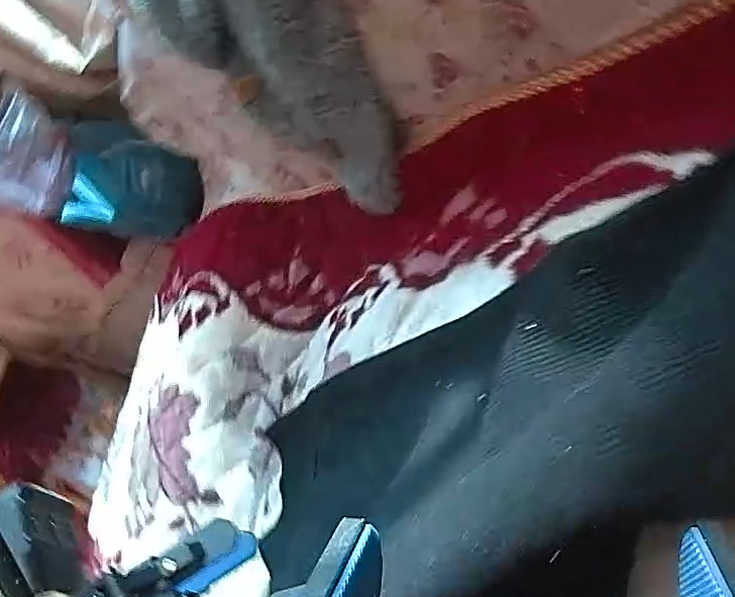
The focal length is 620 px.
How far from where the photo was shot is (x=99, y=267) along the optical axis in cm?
108.7

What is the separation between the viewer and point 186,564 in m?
0.29

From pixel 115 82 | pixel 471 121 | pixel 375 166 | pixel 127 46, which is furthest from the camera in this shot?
pixel 115 82

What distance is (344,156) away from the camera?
1.571 ft

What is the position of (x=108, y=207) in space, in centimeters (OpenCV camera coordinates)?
(-45.6, -16.3, 100.9)

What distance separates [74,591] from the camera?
31.1cm

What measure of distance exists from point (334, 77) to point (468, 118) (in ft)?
0.34

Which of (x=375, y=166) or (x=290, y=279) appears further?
(x=290, y=279)

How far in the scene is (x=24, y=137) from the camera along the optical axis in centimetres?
91.9

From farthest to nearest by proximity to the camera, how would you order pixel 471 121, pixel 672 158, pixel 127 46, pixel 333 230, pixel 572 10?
1. pixel 127 46
2. pixel 333 230
3. pixel 471 121
4. pixel 572 10
5. pixel 672 158

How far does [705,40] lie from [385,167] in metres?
0.27

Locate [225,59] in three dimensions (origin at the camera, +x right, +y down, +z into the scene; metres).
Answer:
(-0.142, -0.223, 0.545)

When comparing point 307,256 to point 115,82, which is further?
point 115,82

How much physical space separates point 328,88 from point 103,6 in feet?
2.08

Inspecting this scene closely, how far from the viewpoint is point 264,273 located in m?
0.62

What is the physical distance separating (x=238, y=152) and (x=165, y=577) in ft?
1.72

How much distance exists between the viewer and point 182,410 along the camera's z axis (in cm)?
60.7

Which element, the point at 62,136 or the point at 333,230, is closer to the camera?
the point at 333,230

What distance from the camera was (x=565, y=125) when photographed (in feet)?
1.01

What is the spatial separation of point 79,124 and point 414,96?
84.8cm

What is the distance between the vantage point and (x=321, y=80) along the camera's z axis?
1.410 ft

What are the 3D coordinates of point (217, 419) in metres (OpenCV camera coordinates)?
(-0.148, 0.112, 0.584)

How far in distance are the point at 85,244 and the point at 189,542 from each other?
0.92 meters
